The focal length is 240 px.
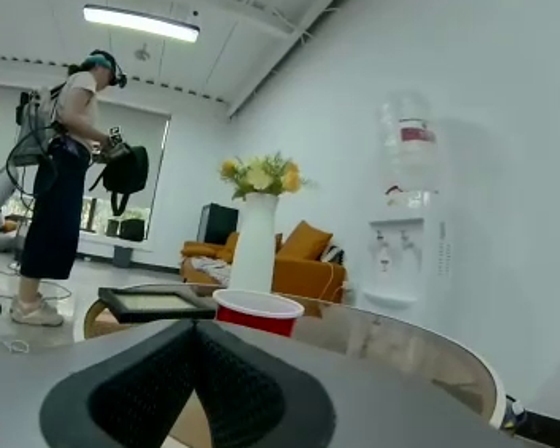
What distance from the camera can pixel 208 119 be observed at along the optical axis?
3676mm

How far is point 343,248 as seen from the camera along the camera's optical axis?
1625 mm

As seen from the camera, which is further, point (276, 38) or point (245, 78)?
point (245, 78)

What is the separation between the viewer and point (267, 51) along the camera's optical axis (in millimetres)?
2580

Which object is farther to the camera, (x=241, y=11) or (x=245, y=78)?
(x=245, y=78)

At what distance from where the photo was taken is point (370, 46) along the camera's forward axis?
1.521 metres

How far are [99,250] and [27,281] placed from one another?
7.974 ft

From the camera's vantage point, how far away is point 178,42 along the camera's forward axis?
229.1 cm

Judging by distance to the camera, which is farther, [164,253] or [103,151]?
[164,253]

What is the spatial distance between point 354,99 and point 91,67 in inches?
67.27

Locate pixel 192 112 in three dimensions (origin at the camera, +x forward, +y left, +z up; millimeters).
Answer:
(3547, 1355, 1867)

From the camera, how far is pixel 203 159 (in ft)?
11.894

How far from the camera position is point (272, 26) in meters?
2.003

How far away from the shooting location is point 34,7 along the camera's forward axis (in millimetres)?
1149

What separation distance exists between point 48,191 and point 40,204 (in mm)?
73

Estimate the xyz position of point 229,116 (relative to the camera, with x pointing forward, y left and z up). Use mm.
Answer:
(3828, 787, 1828)

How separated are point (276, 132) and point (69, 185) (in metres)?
2.168

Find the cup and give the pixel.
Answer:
[259, 315]
